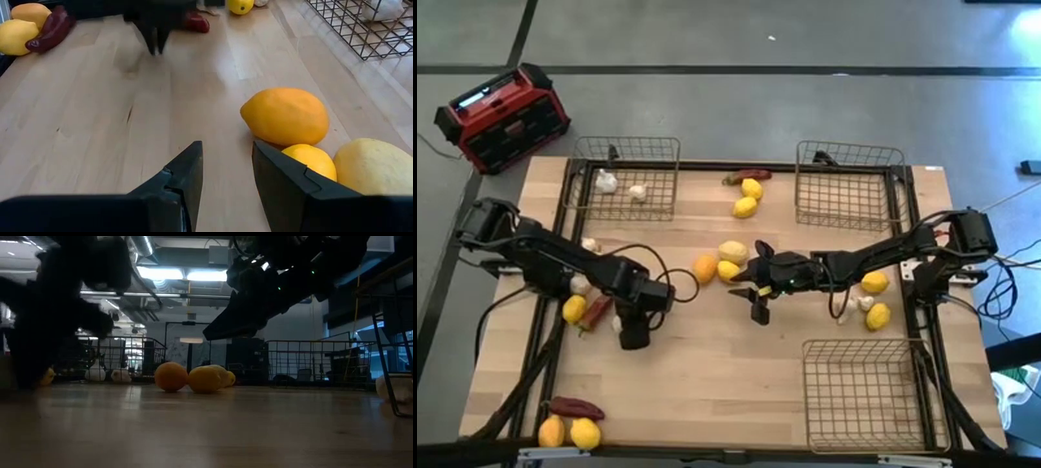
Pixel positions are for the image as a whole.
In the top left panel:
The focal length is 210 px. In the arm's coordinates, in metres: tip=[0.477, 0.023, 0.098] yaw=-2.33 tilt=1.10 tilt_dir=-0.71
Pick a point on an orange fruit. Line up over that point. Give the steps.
Orange fruit: pixel (284, 116)
Going straight down, the gripper lands at: (228, 211)
Error right in the image ≈ 0.053 m
Error up in the image ≈ 0.062 m
Image right, in the arm's axes = (cos(yaw), sin(yaw)) = (cos(-2.33), sin(-2.33)) = (-0.688, -0.725)
Image up, in the arm's axes = (-sin(yaw), cos(yaw)) = (0.725, -0.688)
Move = error right * image right + error up * image up = 0.053 * (-0.688, -0.725) + 0.062 * (0.725, -0.688) = (0.008, -0.081) m
Target = tip + move = (0.477, 0.023) + (0.008, -0.081) = (0.485, -0.058) m
Distance to move = sqrt(0.008^2 + (-0.081)^2) = 0.081 m
Already lined up (within 0.02 m)? 0.081 >= 0.02, so no
